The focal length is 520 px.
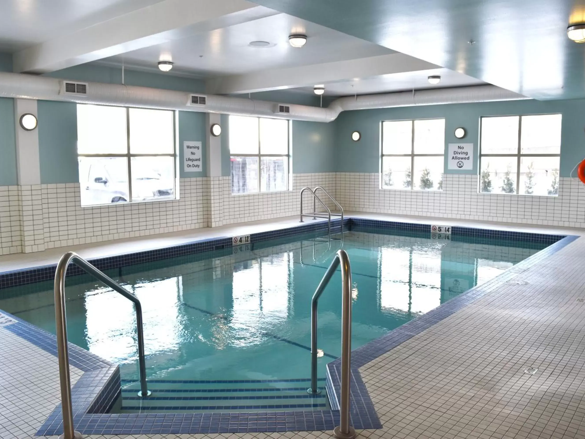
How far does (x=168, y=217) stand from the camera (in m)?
8.75

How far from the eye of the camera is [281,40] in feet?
18.9

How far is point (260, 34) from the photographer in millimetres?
5481

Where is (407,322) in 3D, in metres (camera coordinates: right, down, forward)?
(0.98, 0.88, 4.43)

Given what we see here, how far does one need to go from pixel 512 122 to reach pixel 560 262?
4491mm

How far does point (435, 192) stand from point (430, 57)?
613 centimetres

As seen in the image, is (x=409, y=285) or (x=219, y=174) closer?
(x=409, y=285)

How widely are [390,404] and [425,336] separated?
1162 mm

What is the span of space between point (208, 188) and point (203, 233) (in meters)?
1.02

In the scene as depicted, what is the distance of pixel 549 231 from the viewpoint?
8.75 m

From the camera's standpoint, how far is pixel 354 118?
11868 millimetres

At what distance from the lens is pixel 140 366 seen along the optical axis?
3.40m

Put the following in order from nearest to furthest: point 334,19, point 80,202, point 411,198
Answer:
point 334,19 < point 80,202 < point 411,198

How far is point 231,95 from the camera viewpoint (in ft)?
29.4

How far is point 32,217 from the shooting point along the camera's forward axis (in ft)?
22.7

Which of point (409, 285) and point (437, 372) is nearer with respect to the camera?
point (437, 372)

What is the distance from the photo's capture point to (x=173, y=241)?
7770 millimetres

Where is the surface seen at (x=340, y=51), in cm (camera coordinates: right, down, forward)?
(60, -210, 647)

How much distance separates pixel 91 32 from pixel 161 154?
340 centimetres

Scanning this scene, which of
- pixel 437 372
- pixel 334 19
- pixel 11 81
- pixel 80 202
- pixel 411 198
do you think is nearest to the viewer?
pixel 437 372

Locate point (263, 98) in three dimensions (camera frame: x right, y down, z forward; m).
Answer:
(-0.56, -2.36, 10.11)

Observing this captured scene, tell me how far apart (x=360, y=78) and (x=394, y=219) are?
4.11 meters
